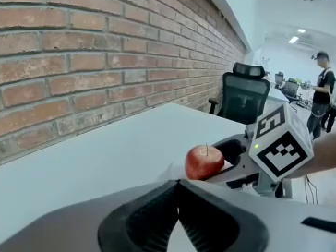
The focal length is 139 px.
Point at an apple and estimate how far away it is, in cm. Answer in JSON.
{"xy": [204, 161], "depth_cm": 23.6}
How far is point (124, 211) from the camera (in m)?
0.065
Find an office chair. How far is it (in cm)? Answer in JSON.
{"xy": [245, 94], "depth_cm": 138.7}
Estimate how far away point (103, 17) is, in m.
0.335
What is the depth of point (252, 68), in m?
1.398
